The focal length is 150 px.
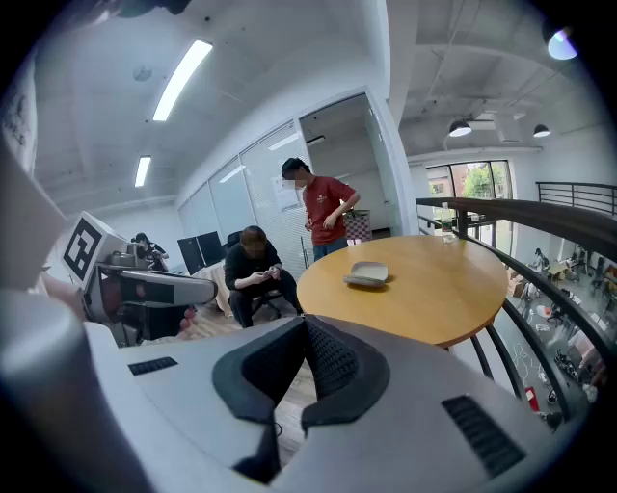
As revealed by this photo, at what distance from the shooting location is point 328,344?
7.6cm

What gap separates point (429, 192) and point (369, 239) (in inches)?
105.87

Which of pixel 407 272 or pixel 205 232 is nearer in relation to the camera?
pixel 407 272

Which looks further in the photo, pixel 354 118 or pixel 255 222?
pixel 354 118

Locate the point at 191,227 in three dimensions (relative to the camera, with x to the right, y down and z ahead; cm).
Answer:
(-310.2, -46.3, 320.8)

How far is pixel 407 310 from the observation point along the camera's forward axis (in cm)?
34.8

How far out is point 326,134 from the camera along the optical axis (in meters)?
3.379

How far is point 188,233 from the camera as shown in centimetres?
336.9

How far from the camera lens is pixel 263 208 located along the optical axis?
2039 mm

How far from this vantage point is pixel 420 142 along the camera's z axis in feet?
9.366

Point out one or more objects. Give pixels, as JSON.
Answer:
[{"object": "case", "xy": [366, 275]}]

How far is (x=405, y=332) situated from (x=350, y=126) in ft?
14.757

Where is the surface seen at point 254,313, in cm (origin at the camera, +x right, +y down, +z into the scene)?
(-69.9, 88.0, 171.3)

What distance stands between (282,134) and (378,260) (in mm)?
1914

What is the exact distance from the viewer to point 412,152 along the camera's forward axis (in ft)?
10.060

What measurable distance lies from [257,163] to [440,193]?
4.904m

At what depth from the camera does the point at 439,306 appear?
12.18 inches

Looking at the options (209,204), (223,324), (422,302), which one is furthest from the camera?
(209,204)
